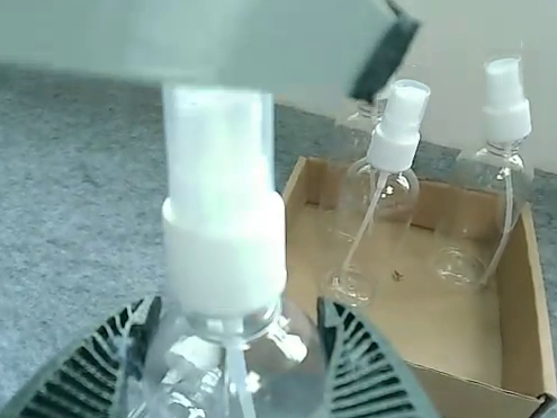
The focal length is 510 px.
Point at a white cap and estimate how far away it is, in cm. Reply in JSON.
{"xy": [505, 108], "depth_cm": 26.0}
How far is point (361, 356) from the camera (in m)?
0.099
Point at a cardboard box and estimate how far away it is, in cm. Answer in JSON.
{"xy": [476, 345], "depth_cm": 29.7}
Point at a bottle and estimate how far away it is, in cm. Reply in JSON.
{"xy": [491, 177], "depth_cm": 28.6}
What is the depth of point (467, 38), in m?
0.411
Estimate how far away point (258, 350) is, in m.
0.105
